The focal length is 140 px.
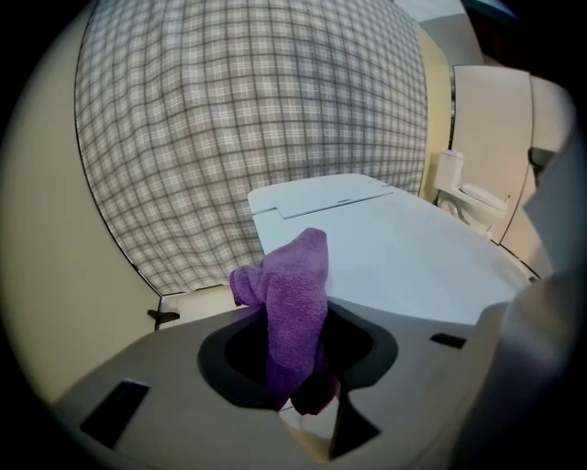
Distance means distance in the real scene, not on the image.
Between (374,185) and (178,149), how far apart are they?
0.601 metres

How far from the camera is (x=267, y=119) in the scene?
36.5cm

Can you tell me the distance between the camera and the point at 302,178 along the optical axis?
51.0cm

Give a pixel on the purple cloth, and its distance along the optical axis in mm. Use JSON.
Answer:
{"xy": [291, 302], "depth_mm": 75}

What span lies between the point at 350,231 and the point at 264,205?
0.572 feet

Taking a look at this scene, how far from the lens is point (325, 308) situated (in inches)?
3.08

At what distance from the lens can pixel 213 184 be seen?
41.0 cm

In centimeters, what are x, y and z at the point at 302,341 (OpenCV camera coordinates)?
(0.4, 6.4, 7.0)

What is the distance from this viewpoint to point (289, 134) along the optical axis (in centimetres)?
41.2

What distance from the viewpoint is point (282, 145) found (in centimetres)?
42.4

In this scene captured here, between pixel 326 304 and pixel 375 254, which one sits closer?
pixel 326 304

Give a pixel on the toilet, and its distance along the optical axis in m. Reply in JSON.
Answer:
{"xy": [404, 258], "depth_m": 0.148}

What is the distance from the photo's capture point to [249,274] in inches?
3.90

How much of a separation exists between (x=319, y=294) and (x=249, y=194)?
0.316 m

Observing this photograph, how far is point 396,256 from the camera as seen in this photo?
15.2 cm

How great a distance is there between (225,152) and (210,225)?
0.269 metres

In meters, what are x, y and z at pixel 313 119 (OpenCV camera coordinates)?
(0.066, -0.404, 0.409)

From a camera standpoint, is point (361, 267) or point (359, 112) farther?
point (359, 112)

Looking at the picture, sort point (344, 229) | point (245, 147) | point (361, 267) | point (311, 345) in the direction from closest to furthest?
point (311, 345)
point (361, 267)
point (344, 229)
point (245, 147)
